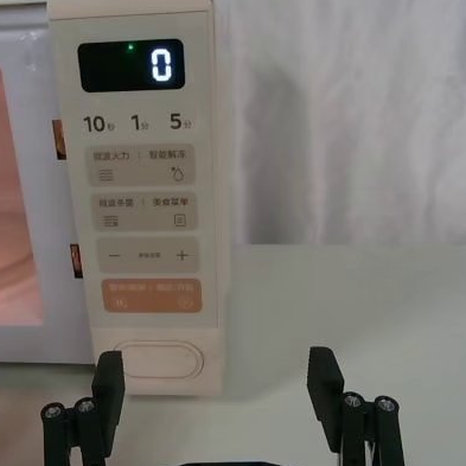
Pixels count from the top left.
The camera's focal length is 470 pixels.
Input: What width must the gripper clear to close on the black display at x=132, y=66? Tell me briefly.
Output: About 2.4 cm.
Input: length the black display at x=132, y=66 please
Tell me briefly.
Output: I make the black display at x=132, y=66 about 5.2 cm.
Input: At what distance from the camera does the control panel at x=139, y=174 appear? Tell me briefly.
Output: Somewhere near 25.0 cm.
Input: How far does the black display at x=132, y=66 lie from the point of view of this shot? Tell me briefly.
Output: Roughly 23.1 cm from the viewpoint.
